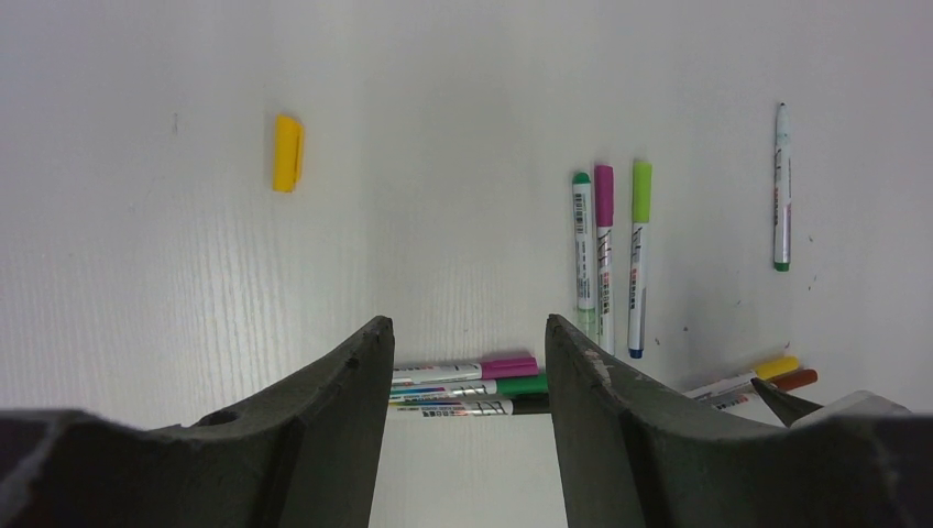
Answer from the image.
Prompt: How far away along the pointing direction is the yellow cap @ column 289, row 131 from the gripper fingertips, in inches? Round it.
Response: Approximately 6 inches.

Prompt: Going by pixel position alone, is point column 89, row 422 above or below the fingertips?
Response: In the frame, point column 89, row 422 is below the fingertips.

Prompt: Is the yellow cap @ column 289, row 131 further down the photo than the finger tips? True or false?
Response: False.

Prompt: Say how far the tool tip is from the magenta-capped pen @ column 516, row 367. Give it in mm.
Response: Distance is 180 millimeters.

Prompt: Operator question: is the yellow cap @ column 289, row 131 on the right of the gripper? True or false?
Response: false

